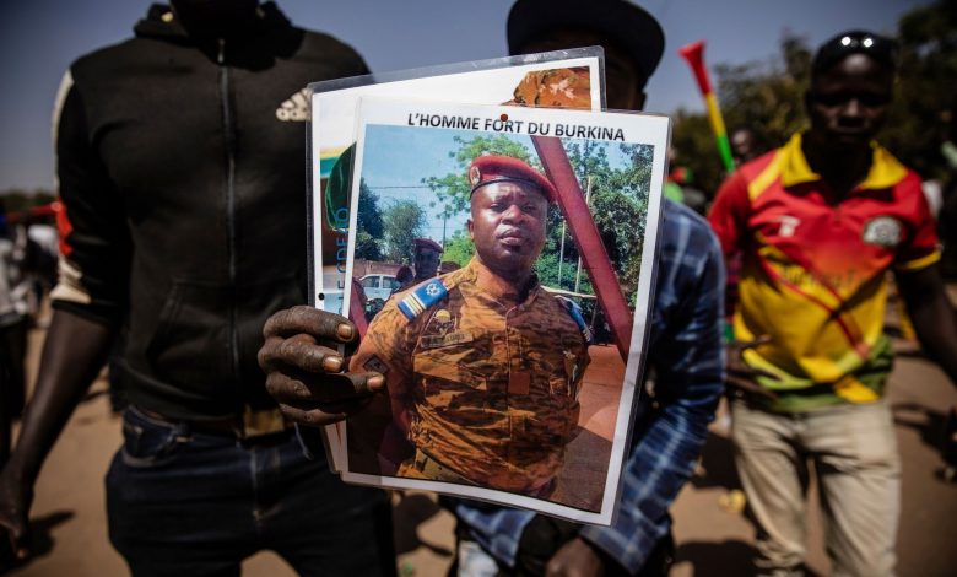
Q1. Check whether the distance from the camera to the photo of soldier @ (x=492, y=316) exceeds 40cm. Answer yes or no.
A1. yes

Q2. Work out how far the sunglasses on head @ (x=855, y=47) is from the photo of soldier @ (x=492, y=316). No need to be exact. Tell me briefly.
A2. It's about 106cm.

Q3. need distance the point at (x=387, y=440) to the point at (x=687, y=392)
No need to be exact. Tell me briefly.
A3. Straight line: 41cm.

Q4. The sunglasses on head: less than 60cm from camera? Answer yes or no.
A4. no

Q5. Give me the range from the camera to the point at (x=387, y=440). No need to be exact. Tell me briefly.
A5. About 62cm.

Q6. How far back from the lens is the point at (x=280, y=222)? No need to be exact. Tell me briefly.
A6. Its depth is about 84cm.

